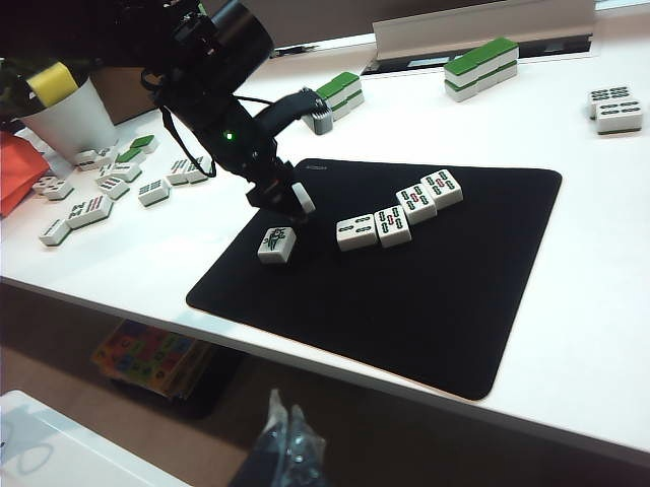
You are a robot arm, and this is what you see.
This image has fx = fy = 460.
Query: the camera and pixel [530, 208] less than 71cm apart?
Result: Yes
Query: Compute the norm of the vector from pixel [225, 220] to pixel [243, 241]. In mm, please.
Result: Looks like 70mm.
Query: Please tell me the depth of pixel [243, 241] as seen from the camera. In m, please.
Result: Its depth is about 0.598m.
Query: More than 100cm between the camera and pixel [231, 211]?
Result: No
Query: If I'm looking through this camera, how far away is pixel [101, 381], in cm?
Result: Estimated at 166.1cm.
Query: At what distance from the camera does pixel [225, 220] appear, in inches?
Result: 25.6in.
